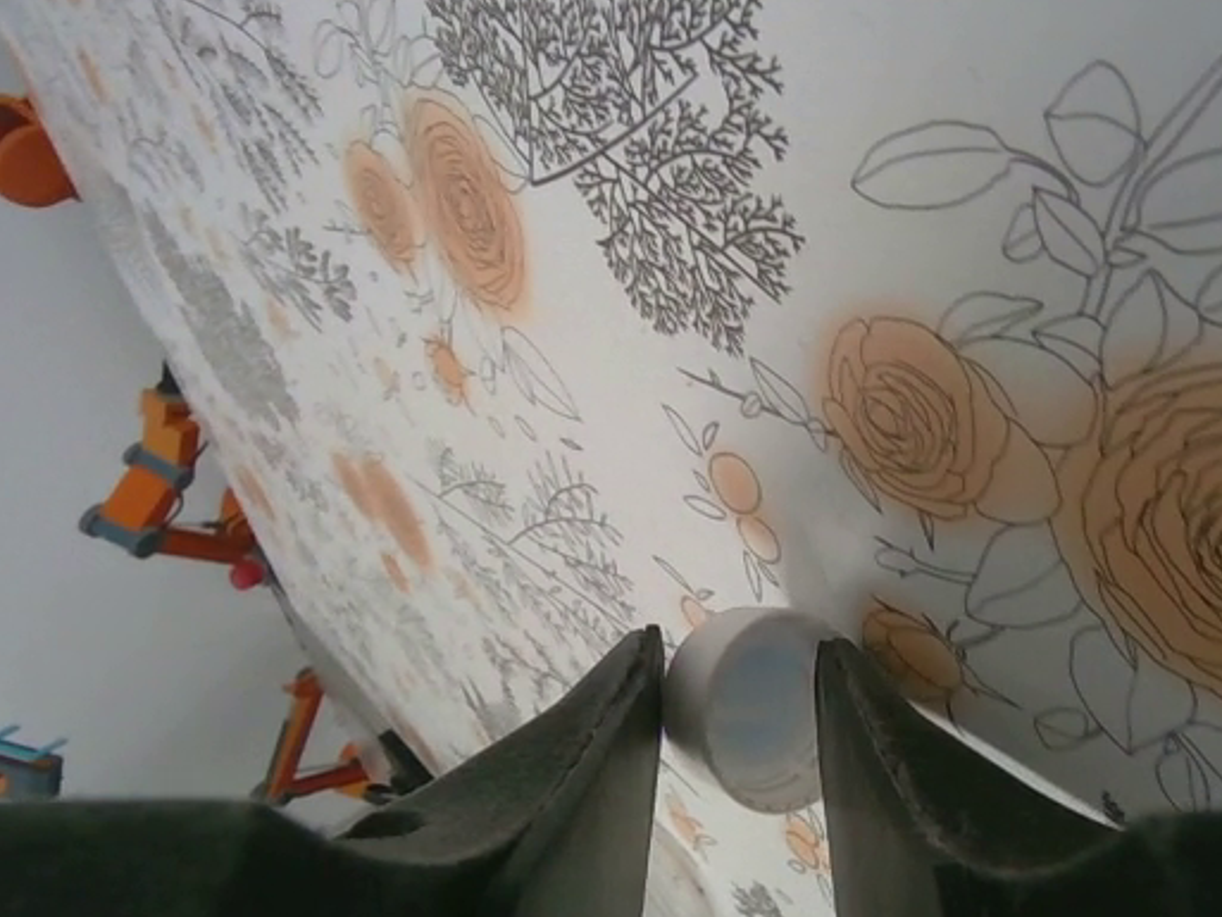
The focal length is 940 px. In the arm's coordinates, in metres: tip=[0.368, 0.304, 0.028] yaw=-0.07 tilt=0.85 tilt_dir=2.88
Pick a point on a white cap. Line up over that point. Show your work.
White cap: at (739, 701)
Where the gripper would land: (796, 612)
Gap right in the image ≈ 0.011 m (as if seen from straight overhead; perspective puts the point's pixel left of the landing spot)
Gap up in the image ≈ 0.006 m (as if seen from straight overhead; perspective puts the point's pixel below the landing spot)
Image right, in the arm's axes = (cos(yaw), sin(yaw)) = (cos(-0.07), sin(-0.07)) = (0.998, -0.070)
Image up, in the arm's axes = (-sin(yaw), cos(yaw)) = (0.070, 0.998)
Move = gap right × image right + gap up × image up = 0.011 × (0.998, -0.070) + 0.006 × (0.070, 0.998) = (0.011, 0.005) m
Goal = tip + move = (0.368, 0.304) + (0.011, 0.005) = (0.379, 0.309) m
Length of the move = √(0.011² + 0.005²) = 0.012 m
Lined up before the move (within 0.02 m)? 0.012 < 0.02, so yes
